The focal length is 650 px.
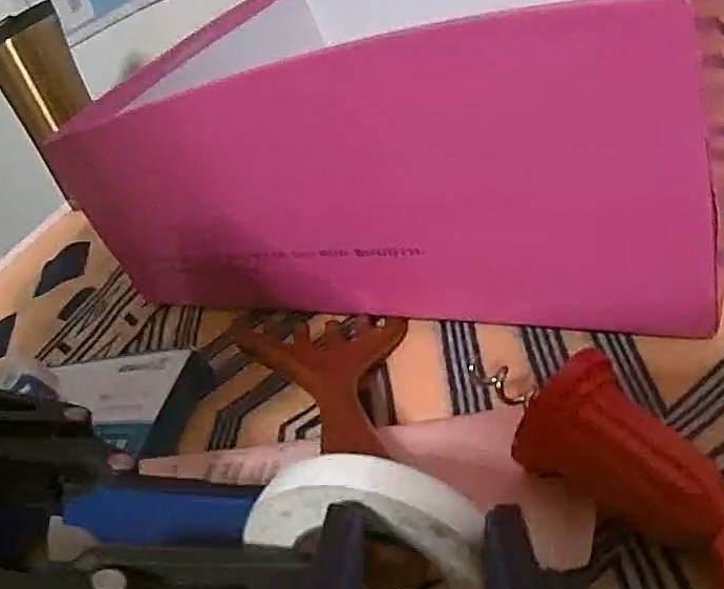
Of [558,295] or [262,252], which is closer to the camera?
[558,295]

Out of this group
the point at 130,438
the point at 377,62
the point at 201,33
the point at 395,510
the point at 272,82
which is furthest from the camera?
the point at 201,33

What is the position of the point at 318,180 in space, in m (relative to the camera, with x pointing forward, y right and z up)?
(0.211, -0.015, 0.038)

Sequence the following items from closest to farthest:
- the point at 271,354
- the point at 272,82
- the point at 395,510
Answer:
the point at 395,510 → the point at 272,82 → the point at 271,354

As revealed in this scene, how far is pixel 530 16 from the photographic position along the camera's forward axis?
0.140m

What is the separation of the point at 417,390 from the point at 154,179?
5.33 inches

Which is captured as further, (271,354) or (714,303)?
(271,354)

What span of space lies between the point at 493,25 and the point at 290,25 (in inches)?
12.36

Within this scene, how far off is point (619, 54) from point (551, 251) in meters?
0.068

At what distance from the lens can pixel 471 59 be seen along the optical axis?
6.11 inches

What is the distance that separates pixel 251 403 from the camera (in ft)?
0.806

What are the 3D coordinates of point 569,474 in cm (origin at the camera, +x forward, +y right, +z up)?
(14.7, 5.0, -4.3)

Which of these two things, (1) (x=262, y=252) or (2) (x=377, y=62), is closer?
(2) (x=377, y=62)

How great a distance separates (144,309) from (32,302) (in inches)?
5.78

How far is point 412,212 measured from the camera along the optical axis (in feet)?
0.661

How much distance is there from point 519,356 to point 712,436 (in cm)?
7.2

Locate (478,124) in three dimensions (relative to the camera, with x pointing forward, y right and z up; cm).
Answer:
(16.8, 3.1, 4.6)

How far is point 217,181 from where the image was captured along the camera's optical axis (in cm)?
23.5

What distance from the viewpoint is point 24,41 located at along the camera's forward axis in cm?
47.3

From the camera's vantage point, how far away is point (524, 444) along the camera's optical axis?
0.149m

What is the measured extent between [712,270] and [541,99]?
2.70 inches

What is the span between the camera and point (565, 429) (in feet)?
0.462

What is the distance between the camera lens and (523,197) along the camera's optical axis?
0.178 m
